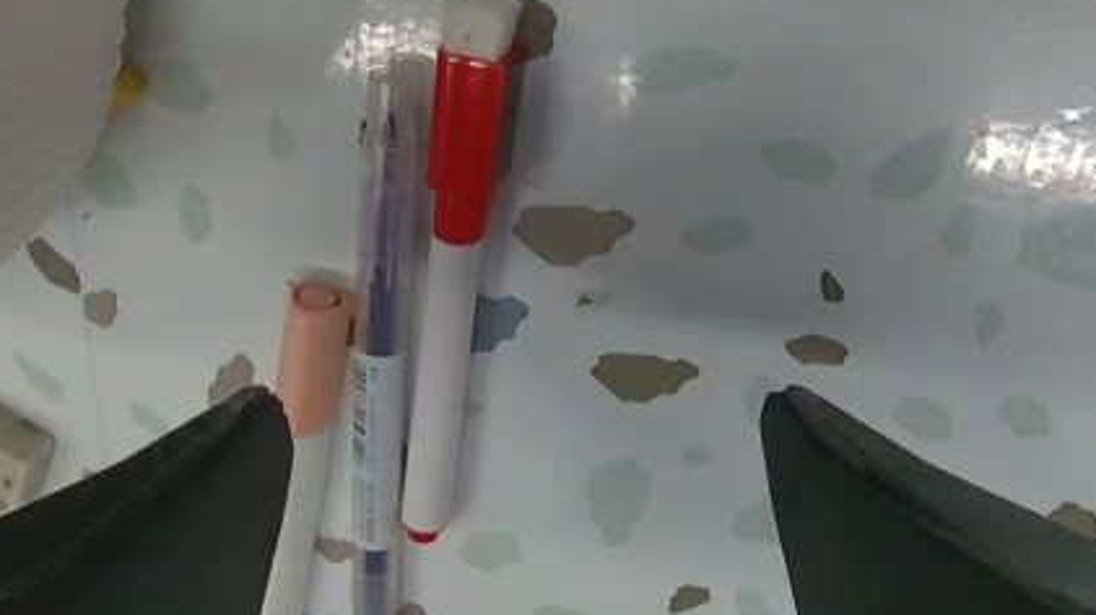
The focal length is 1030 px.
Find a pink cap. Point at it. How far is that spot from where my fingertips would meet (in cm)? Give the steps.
Where the fingertips would meet: at (522, 411), depth ≈ 14.9 cm
Pink cap: at (318, 310), depth ≈ 19.2 cm
Forward = object depth − fingertip depth = 19.2 − 14.9 = 4.3 cm
Right of the fingertips ≈ -3.9 cm
Down from the fingertips ≈ -1.4 cm
Distance = √(forward² + right² + down²) = √(4.3² + (-3.9)² + (-1.4)²) = 6.0 cm
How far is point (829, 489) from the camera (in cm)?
12.1
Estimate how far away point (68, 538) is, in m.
0.090
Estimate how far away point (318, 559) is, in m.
0.232
